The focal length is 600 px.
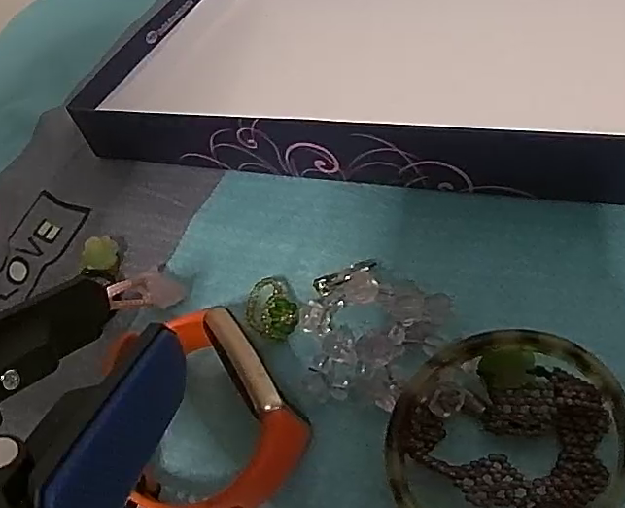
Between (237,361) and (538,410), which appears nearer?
(538,410)

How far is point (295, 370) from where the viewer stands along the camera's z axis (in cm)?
18.3

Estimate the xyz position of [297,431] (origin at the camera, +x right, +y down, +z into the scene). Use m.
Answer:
(-0.005, 0.047, 0.155)

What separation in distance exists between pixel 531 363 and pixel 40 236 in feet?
0.748

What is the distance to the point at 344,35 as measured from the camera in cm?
29.4

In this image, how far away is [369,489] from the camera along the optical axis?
0.498ft

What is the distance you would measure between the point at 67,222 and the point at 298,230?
0.409 ft

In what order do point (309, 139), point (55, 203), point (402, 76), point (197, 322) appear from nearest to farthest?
point (197, 322)
point (309, 139)
point (402, 76)
point (55, 203)

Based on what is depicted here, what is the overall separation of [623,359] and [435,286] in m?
0.063

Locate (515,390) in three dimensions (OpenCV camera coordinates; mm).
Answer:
(52, 37, 147)

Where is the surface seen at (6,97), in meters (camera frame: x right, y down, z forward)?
(-0.235, -0.105, 0.396)

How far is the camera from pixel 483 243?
0.620ft

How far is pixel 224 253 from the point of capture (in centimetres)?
22.6

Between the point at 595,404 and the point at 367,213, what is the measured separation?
4.22 inches

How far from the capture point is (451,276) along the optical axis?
0.609 ft

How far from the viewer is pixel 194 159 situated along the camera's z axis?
258mm

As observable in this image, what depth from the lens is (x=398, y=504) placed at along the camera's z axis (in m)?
0.136

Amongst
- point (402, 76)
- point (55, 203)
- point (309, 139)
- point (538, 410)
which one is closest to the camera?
point (538, 410)

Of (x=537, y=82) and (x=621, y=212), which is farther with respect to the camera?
(x=537, y=82)

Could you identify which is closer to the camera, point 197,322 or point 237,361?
point 237,361

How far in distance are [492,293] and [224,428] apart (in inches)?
3.63

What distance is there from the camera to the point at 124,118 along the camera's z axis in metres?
0.259

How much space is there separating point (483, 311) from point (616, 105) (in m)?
0.104
